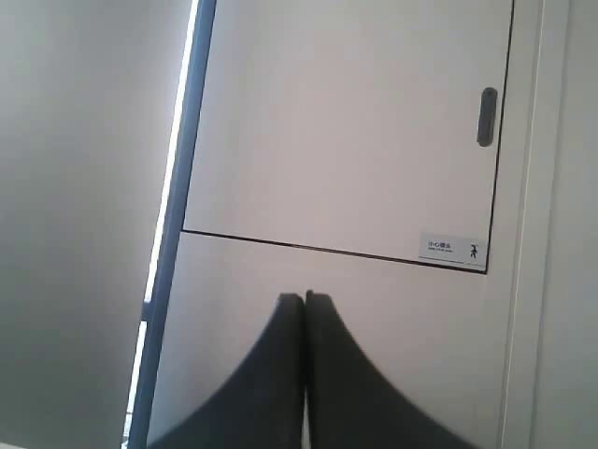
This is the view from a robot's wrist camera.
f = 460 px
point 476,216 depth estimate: 999 millimeters
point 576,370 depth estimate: 936 millimeters
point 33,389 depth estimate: 790 millimeters
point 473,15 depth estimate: 1014 millimeters
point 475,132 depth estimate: 1009 millimeters
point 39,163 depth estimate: 742 millimeters
